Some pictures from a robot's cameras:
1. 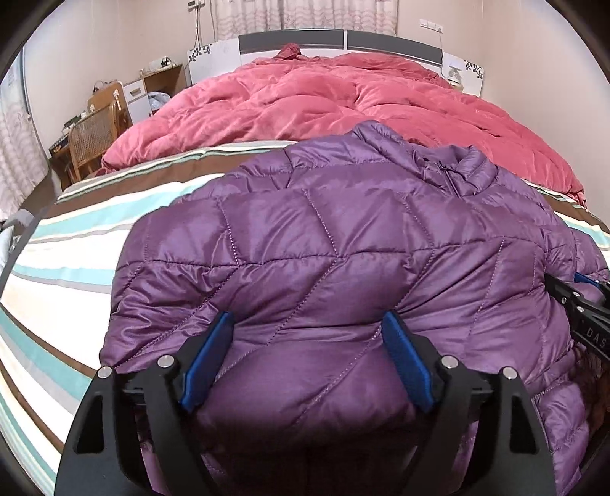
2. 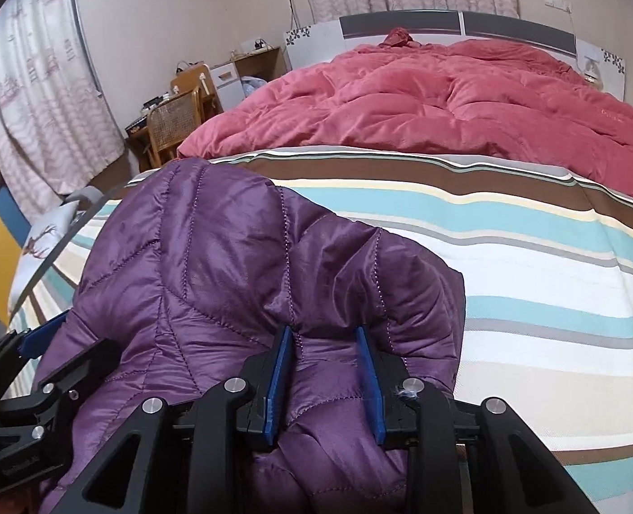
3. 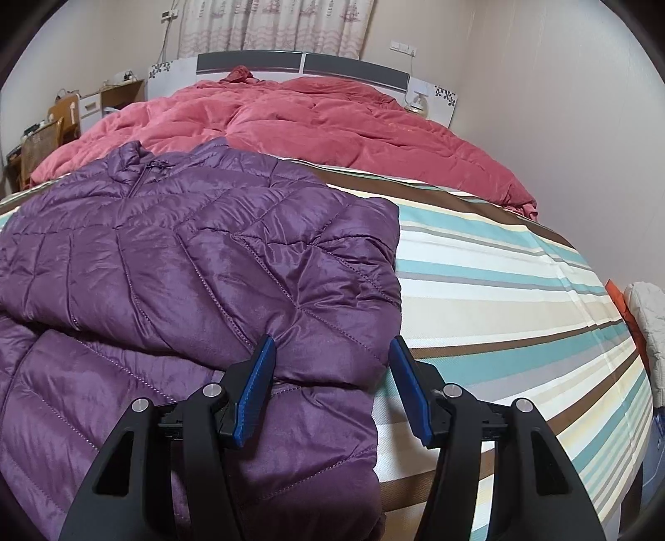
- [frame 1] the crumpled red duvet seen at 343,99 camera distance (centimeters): 52.6
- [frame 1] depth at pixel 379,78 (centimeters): 69.2
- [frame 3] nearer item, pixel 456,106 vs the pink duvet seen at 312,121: pink duvet seen at 312,121
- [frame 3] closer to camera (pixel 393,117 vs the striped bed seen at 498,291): striped bed seen at 498,291
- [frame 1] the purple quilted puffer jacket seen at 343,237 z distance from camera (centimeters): 12.2
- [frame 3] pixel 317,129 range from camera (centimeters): 53.6
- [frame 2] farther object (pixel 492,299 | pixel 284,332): pixel 492,299
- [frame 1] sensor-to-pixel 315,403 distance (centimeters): 8.4
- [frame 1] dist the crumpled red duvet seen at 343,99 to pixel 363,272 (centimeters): 60.3
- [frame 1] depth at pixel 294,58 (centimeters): 129.0
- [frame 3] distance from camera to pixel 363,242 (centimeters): 16.3
